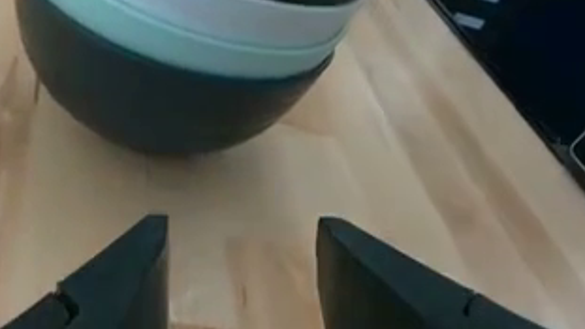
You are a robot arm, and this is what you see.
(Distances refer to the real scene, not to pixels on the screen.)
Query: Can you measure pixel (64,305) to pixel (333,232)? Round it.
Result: 5 cm
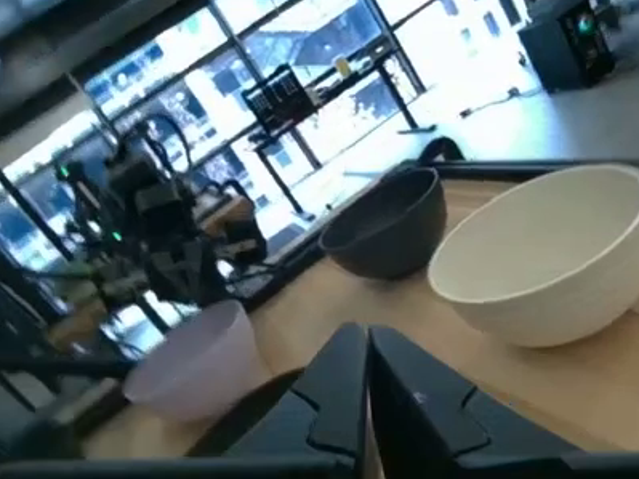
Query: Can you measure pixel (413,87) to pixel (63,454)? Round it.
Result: 435 cm
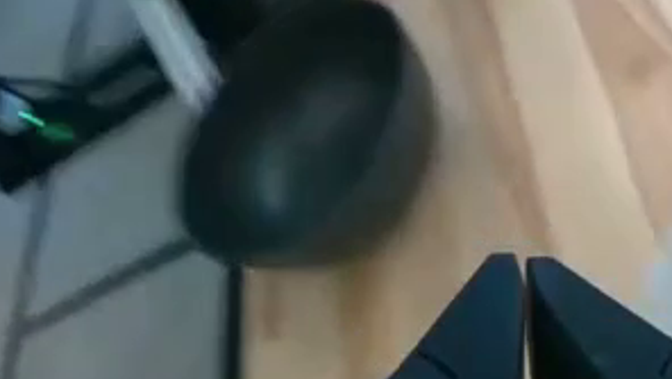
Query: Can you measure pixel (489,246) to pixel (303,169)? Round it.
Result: 12 cm
